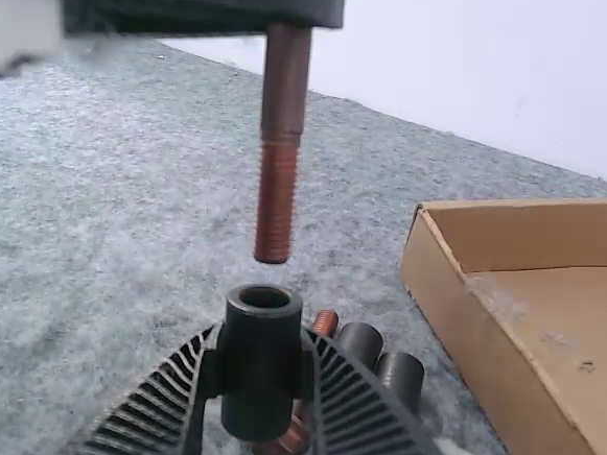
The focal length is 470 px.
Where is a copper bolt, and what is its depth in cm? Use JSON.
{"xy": [289, 43], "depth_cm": 9.6}
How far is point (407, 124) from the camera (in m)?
0.462
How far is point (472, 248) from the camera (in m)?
0.242
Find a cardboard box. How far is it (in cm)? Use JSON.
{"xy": [507, 278], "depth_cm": 25.2}
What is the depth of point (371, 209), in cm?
31.1
